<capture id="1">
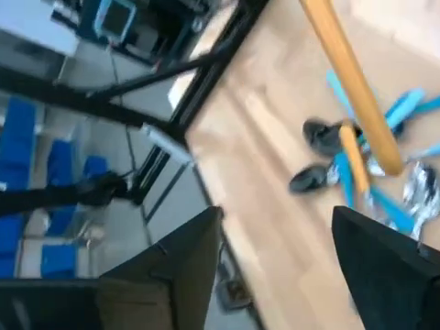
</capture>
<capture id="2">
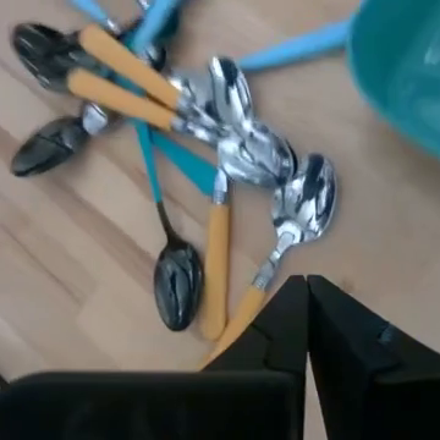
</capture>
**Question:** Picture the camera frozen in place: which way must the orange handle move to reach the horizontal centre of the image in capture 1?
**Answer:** left

